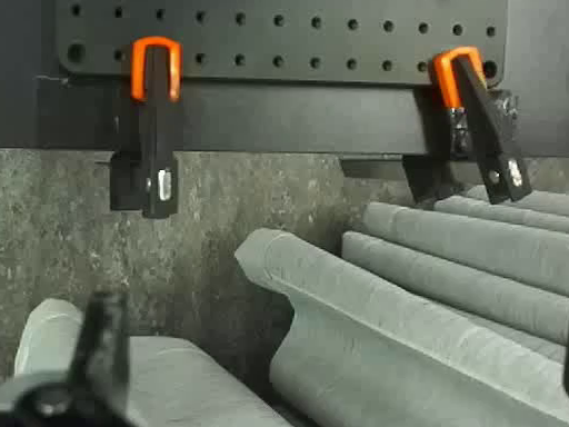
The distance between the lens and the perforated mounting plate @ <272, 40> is 0.48 m.
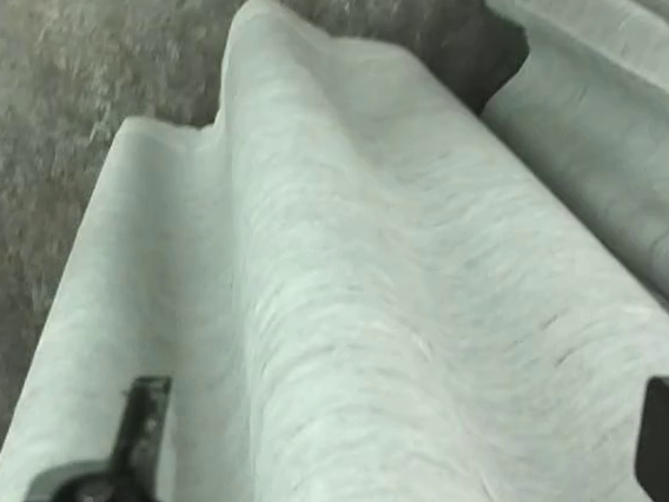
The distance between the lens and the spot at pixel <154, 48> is 1.43 m.
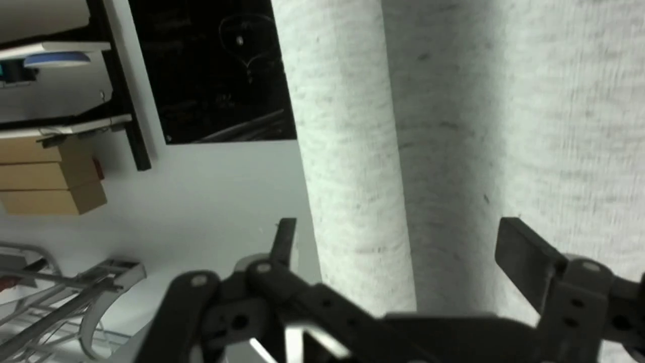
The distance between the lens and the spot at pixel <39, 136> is 1.63 m.
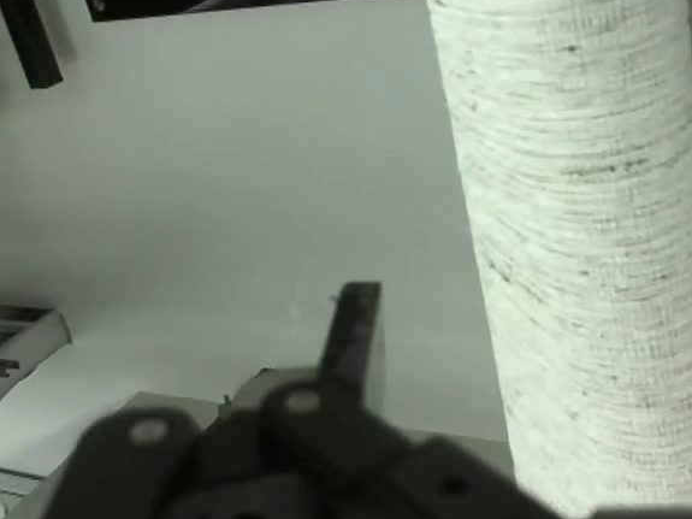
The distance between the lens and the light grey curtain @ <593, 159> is 0.19 m.
